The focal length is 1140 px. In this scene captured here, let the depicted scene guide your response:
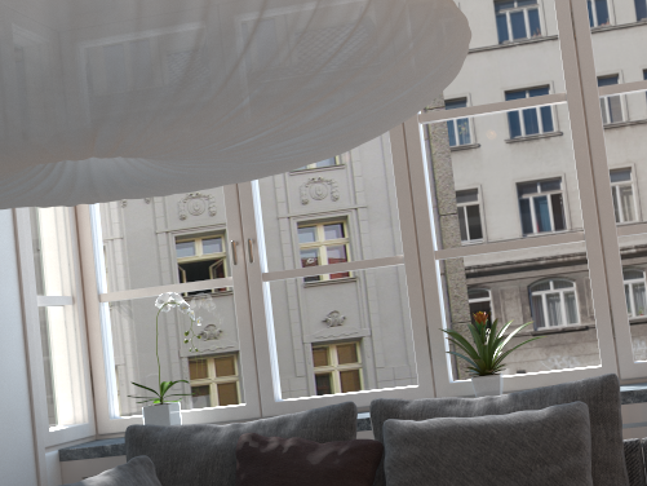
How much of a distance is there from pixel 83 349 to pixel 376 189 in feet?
188

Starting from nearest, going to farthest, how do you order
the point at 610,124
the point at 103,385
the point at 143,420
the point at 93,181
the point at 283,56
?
the point at 283,56
the point at 93,181
the point at 143,420
the point at 103,385
the point at 610,124

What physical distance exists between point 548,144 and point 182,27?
58.9m

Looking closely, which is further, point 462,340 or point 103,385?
point 103,385

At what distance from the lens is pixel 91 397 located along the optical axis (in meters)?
4.62

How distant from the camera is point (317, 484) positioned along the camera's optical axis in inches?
140

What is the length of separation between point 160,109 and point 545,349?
191ft

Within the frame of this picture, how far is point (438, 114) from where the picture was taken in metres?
4.37

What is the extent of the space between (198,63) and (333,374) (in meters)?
60.6

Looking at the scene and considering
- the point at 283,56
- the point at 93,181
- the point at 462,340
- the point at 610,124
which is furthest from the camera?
the point at 610,124

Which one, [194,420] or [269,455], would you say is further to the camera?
[194,420]

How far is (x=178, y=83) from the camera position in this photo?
5.42ft

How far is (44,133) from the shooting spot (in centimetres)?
175

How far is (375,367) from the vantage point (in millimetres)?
61012

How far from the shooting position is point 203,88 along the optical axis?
1.69 metres

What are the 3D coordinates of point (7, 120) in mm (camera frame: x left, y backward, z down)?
(458, -1689, -177)

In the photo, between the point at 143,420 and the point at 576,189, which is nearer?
the point at 143,420

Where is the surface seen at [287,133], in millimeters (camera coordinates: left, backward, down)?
(61, -1973, -188)

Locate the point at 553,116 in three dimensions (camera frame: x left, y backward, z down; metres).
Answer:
(-11.99, -58.93, -6.57)

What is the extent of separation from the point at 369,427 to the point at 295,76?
2.49 meters

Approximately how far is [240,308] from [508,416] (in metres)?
1.36

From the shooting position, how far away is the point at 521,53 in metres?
59.7

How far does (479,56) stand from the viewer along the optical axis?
6056cm
